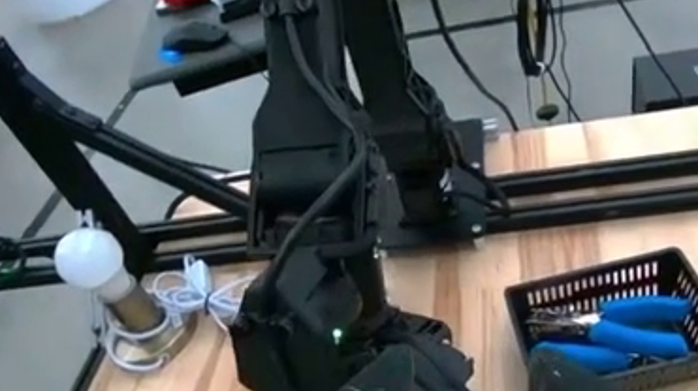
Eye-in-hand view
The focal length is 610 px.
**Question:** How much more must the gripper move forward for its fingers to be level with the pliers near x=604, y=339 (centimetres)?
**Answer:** 34 centimetres.

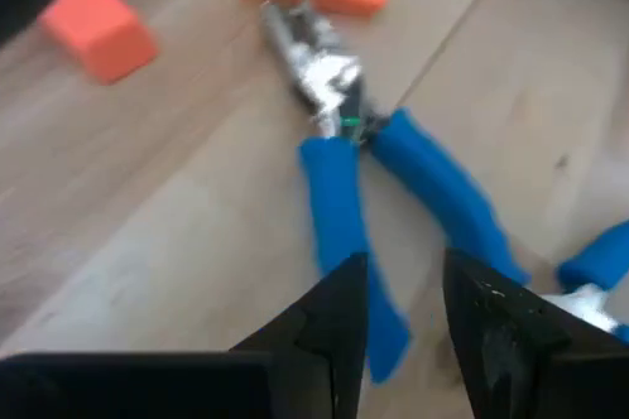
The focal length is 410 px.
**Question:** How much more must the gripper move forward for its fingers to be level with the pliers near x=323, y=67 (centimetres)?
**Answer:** 6 centimetres.

